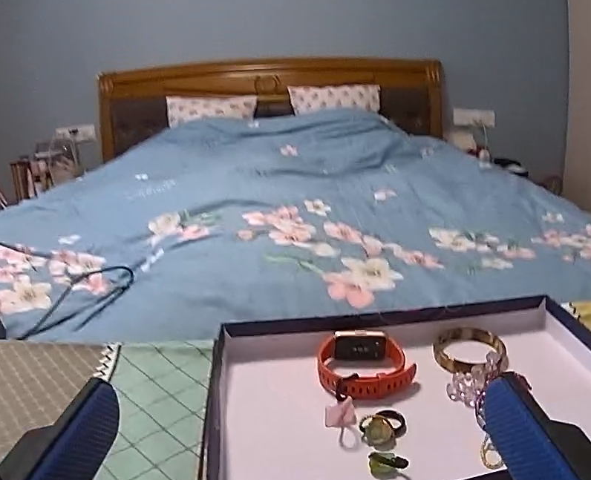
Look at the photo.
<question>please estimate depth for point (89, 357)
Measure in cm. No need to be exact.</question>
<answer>I'd estimate 36 cm.</answer>
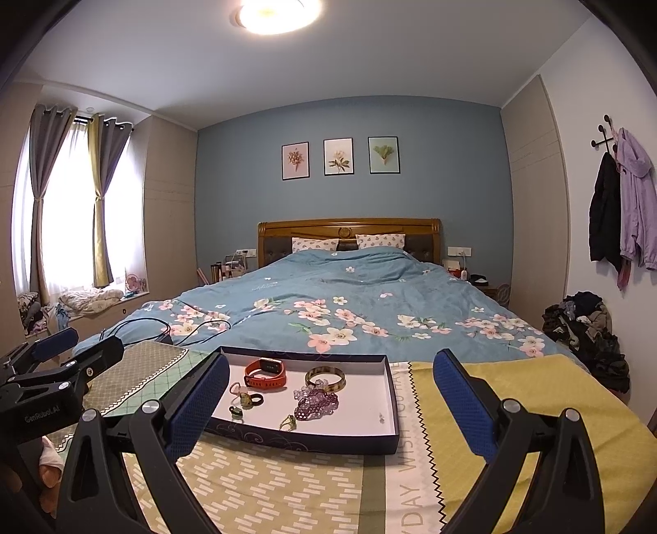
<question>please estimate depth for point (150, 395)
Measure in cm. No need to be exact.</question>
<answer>I'd estimate 30 cm.</answer>
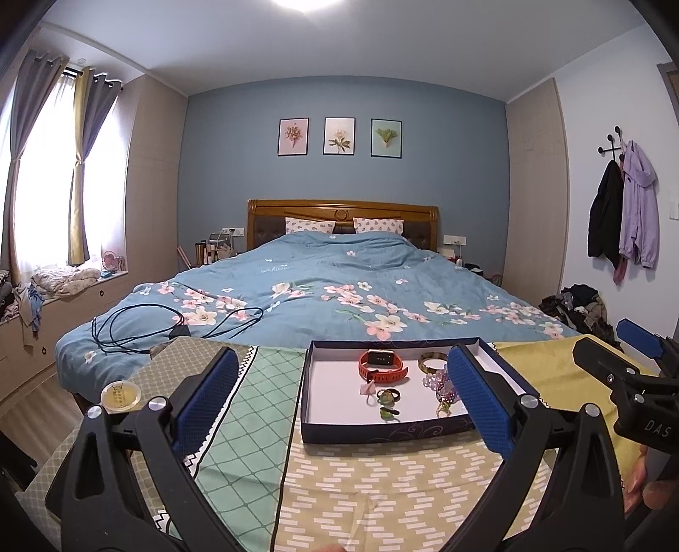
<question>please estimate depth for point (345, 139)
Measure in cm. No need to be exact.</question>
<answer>I'd estimate 228 cm.</answer>
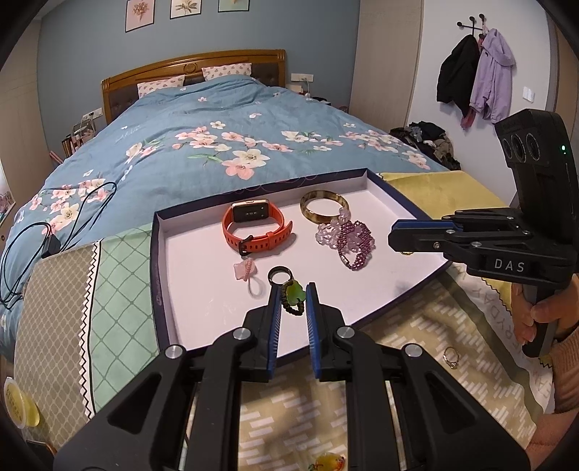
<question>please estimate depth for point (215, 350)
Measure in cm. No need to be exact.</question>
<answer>I'd estimate 7 cm.</answer>
